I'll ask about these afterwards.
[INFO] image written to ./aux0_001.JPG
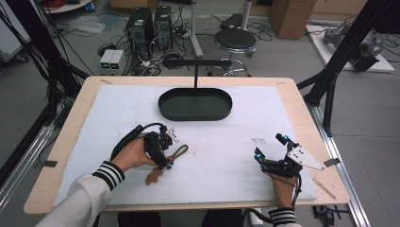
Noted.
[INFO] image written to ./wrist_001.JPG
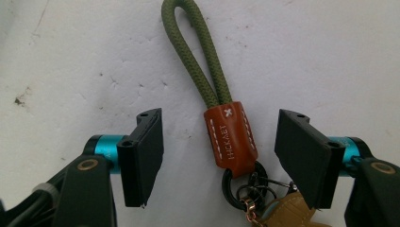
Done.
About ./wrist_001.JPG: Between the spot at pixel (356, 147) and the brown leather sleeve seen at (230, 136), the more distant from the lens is the brown leather sleeve seen at (230, 136).
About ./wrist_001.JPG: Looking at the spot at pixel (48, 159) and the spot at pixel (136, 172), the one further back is the spot at pixel (48, 159).
